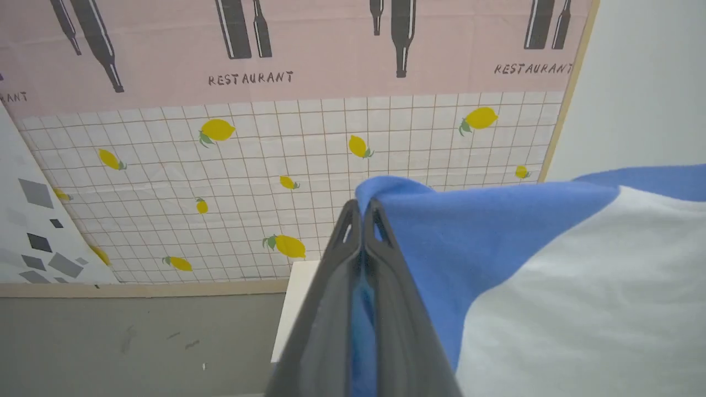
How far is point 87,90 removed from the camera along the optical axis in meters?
0.552

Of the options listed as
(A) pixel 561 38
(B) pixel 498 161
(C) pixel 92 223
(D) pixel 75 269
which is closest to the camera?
(A) pixel 561 38

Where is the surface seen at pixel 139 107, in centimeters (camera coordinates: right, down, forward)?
(-45.3, -17.4, 57.6)

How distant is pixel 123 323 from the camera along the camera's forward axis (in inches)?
32.64

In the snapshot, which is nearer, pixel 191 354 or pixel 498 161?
pixel 498 161

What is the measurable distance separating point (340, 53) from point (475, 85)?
0.964 ft

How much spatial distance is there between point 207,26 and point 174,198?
16.70 inches

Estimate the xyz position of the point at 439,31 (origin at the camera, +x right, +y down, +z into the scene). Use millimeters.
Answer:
(176, -308, 525)

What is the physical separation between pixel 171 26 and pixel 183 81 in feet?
0.333

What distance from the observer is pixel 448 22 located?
51.8 centimetres

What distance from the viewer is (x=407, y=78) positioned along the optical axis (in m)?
0.567

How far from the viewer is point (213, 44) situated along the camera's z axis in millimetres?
520

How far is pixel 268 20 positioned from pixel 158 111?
31.2cm

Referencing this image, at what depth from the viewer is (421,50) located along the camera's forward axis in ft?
1.775

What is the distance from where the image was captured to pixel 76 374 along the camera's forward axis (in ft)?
2.291

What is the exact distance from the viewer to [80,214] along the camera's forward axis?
0.712 meters

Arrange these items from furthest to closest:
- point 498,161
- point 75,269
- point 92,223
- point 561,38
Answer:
point 75,269 → point 92,223 → point 498,161 → point 561,38

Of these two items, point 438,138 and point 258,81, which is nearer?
point 258,81

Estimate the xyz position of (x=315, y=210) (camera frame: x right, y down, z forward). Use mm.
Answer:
(-93, 60, 728)

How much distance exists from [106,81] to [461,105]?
75.5 cm

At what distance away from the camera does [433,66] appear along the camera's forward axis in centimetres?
55.7

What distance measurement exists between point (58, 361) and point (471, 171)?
1.272m
